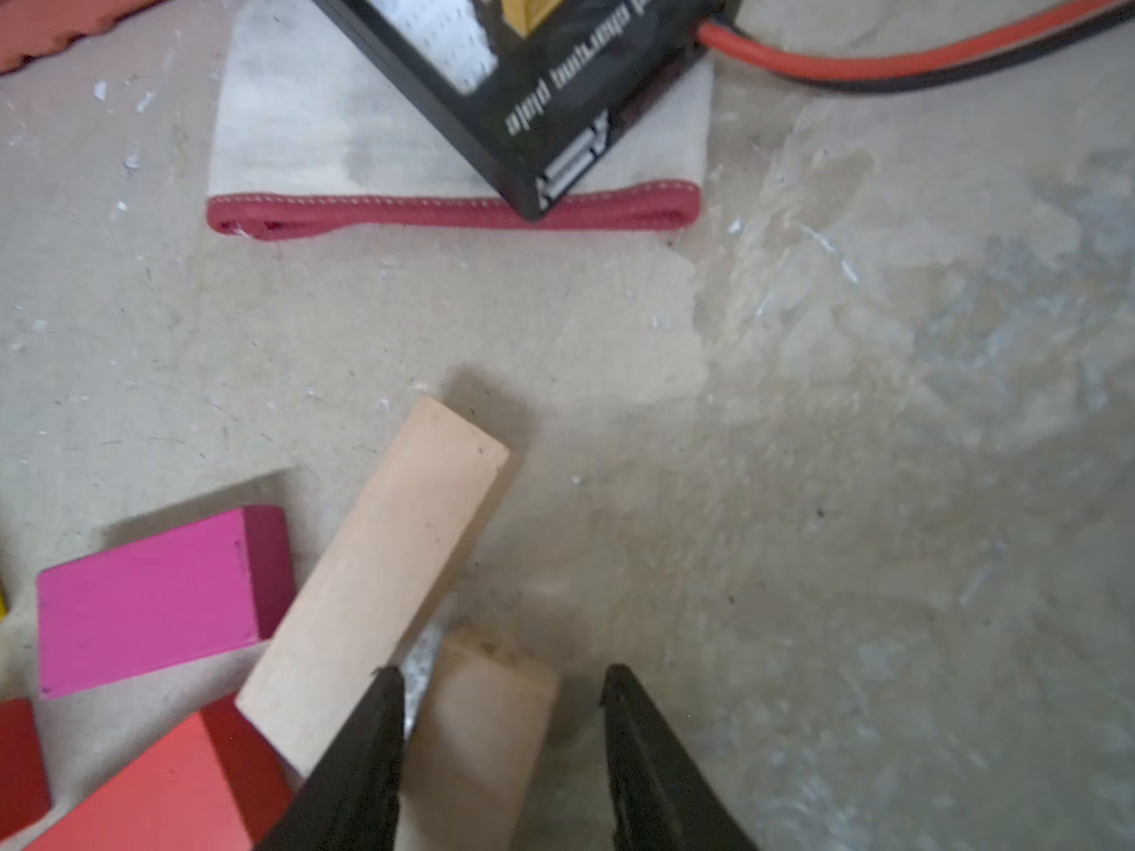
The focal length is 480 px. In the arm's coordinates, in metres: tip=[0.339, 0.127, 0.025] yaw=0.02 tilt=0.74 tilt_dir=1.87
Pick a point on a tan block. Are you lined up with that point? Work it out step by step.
Tan block: at (476, 730)
Going straight down, the gripper lands at: (495, 697)
Error right in the image ≈ -0.002 m
Error up in the image ≈ -0.004 m
Image right, in the arm's axes = (cos(yaw), sin(yaw)) = (cos(0.02), sin(0.02)) = (1.000, 0.020)
Image up, in the arm's axes = (-sin(yaw), cos(yaw)) = (-0.020, 1.000)
Move = error right × image right + error up × image up = -0.002 × (1.000, 0.020) + (-0.004) × (-0.020, 1.000) = (-0.002, -0.004) m
New position = tip + move = (0.339, 0.127) + (-0.002, -0.004) = (0.337, 0.123) m
Distance to move = √((-0.002)² + (-0.004)²) = 0.004 m
Lined up (within 0.02 m)? 0.004 < 0.02, so yes
